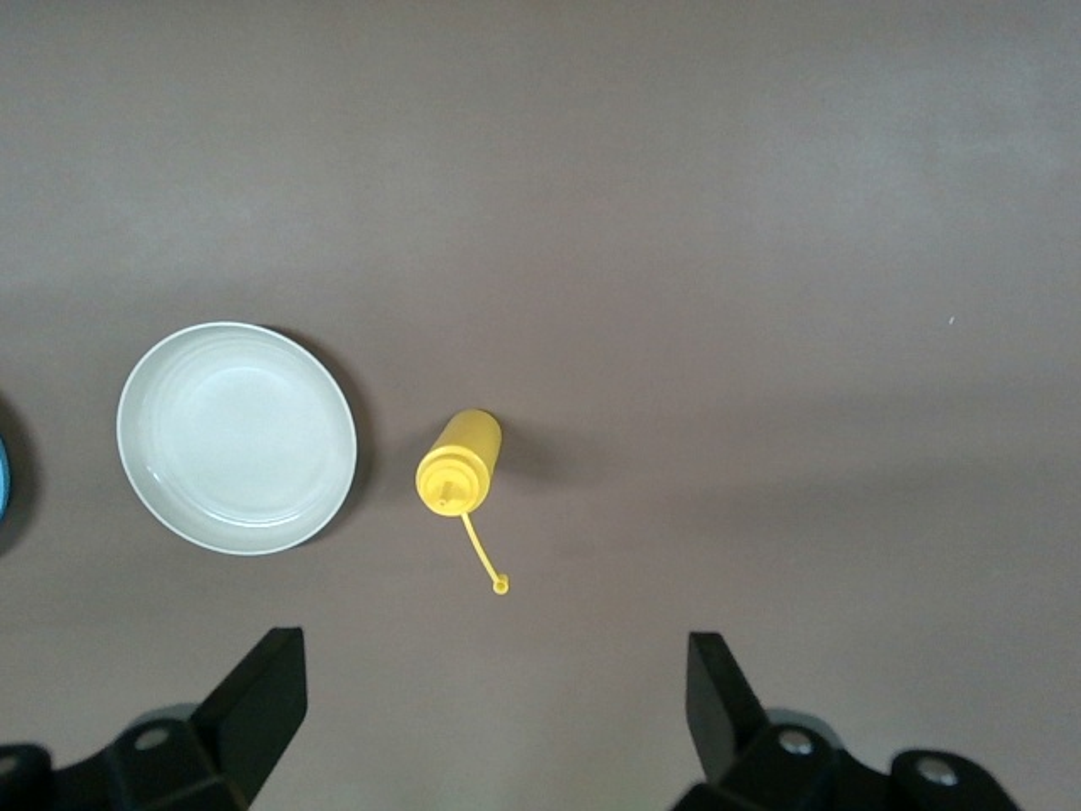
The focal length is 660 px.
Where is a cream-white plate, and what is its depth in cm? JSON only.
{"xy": [233, 423], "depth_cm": 55.5}
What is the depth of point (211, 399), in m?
0.550
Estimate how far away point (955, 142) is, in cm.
51.2
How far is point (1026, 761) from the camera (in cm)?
62.3
